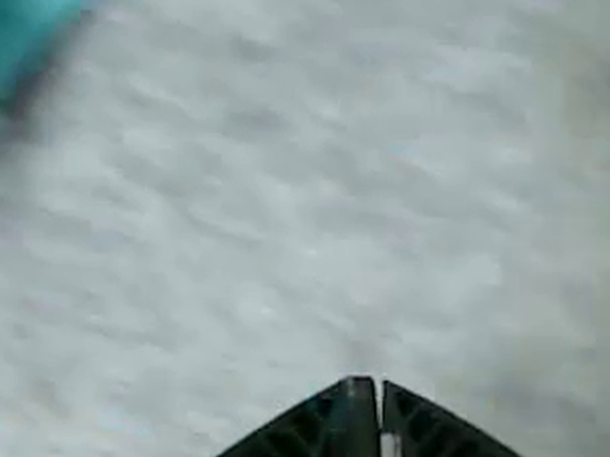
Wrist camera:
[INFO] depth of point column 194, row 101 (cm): 18
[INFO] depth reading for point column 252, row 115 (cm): 18
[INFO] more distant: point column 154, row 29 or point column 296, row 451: point column 154, row 29
